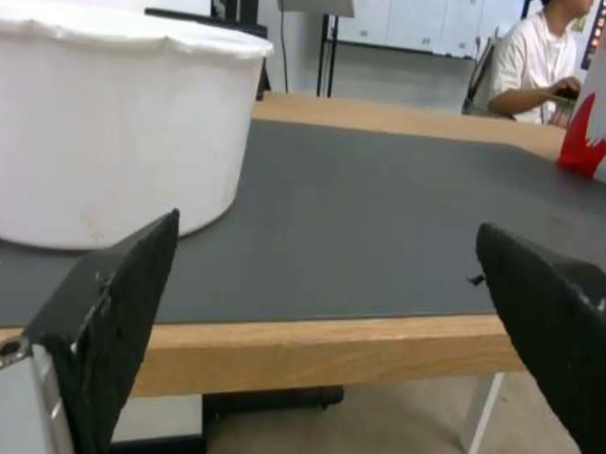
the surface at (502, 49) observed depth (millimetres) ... 2057
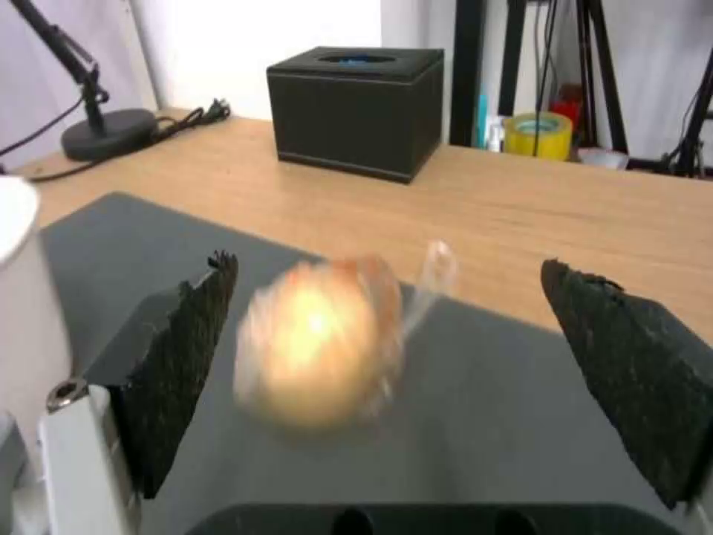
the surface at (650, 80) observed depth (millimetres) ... 2062
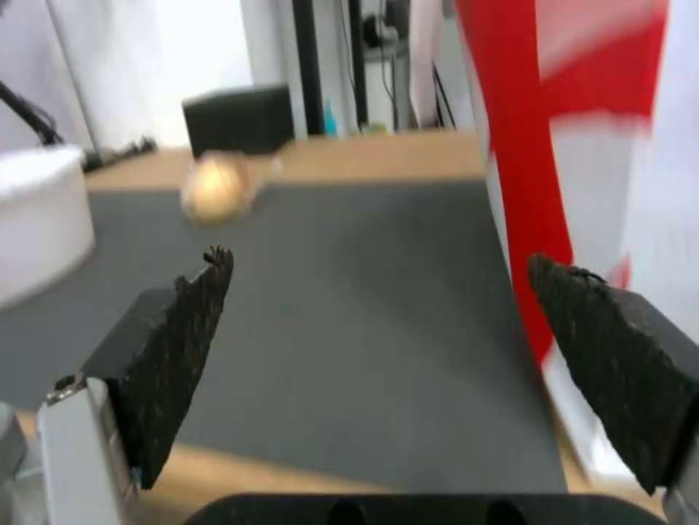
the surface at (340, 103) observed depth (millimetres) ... 1391
